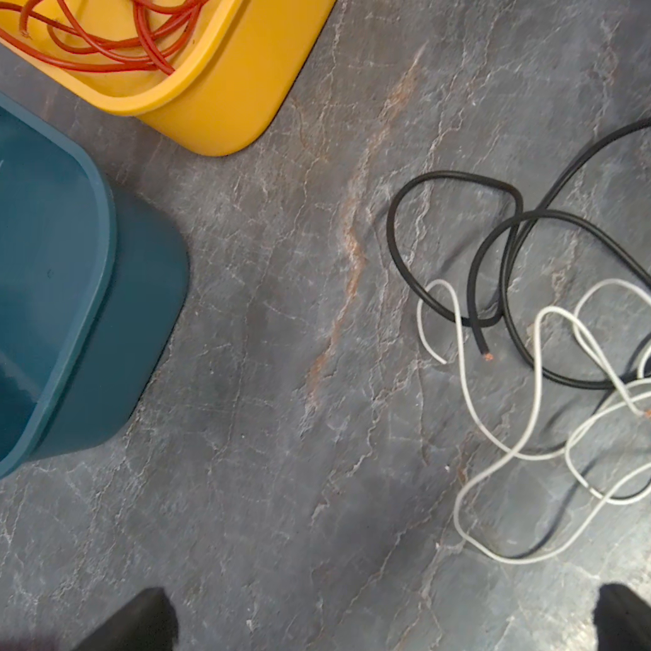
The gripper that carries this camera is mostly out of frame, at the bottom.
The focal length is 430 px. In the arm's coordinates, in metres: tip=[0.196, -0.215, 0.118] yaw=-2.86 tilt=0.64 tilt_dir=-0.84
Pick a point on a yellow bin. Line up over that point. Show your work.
Yellow bin: at (213, 106)
Going straight down, the gripper lands at: (444, 514)
Gap right in the picture ≈ -0.095 m
Gap up in the picture ≈ 0.178 m
Picture right, in the arm's axes = (cos(yaw), sin(yaw)) = (cos(-2.86), sin(-2.86)) = (-0.961, -0.278)
Picture up, in the arm's axes = (-sin(yaw), cos(yaw)) = (0.278, -0.961)
Move = gap right × picture right + gap up × picture up = -0.095 × (-0.961, -0.278) + 0.178 × (0.278, -0.961) = (0.141, -0.145) m
Goal = tip + move = (0.196, -0.215) + (0.141, -0.145) = (0.337, -0.360) m
Length of the move = √(0.141² + (-0.145)²) = 0.202 m
Lined up before the move (within 0.02 m)? 0.202 ≥ 0.02, so no
